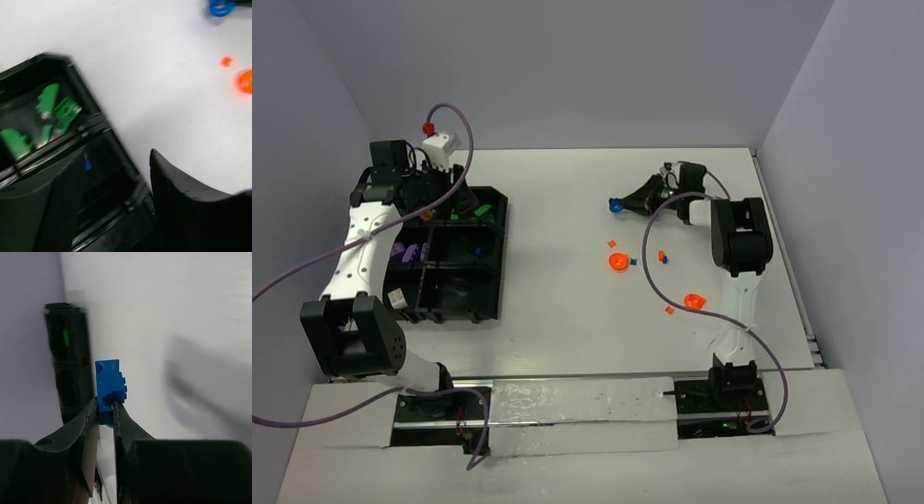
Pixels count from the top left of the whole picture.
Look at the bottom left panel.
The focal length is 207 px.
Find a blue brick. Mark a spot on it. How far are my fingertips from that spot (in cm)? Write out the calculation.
Where the fingertips would meet: pixel (106, 402), depth ≈ 14.9 cm
Blue brick: pixel (110, 389), depth ≈ 14.2 cm
Ahead = object depth - fingertip depth = 14.2 - 14.9 = -0.7 cm
Right of the fingertips ≈ 0.3 cm
Down from the fingertips ≈ -1.0 cm
Total distance = √(ahead² + right² + down²) = √((-0.7)² + 0.3² + (-1.0)²) = 1.3 cm
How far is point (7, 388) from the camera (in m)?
0.82
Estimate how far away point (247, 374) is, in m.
0.09
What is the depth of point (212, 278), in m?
0.10
